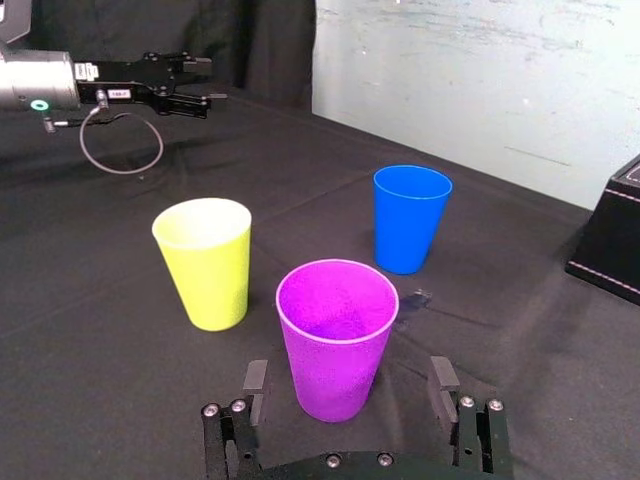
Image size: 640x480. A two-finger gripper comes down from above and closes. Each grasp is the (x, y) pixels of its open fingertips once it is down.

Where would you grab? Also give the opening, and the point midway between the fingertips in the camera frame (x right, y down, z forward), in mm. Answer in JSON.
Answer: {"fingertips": [[358, 205], [457, 220]], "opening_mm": 85, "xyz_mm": [71, -29, 338]}

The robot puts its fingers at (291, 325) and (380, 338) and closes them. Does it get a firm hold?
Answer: No

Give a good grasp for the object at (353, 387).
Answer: [[259, 329], [412, 340]]

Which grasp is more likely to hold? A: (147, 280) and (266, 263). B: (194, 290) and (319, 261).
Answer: A

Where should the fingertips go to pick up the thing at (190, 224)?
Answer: [[144, 267], [268, 247]]

